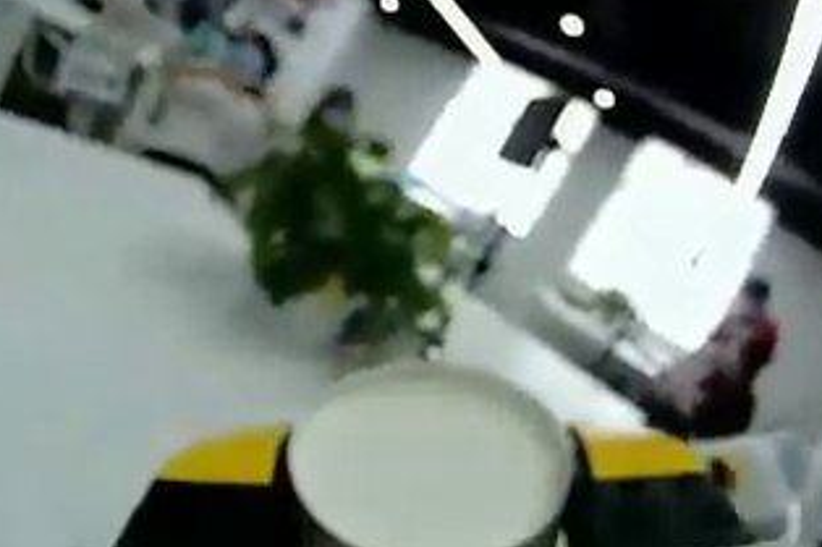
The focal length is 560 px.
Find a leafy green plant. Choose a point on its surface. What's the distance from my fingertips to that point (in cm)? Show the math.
Where the fingertips would meet: pixel (405, 409), depth: about 12.4 cm
Leafy green plant: pixel (333, 223), depth: about 70.9 cm
Forward = object depth - fingertip depth = 70.9 - 12.4 = 58.5 cm
Right of the fingertips: about -10.3 cm
Down from the fingertips: about -1.3 cm
Total distance = sqrt(forward^2 + right^2 + down^2) = sqrt(58.5^2 + (-10.3)^2 + (-1.3)^2) = 59.4 cm
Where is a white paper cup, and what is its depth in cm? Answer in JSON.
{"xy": [430, 477], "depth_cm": 8.9}
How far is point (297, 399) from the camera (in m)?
0.657
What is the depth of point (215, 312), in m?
0.744
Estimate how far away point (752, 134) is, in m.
4.162
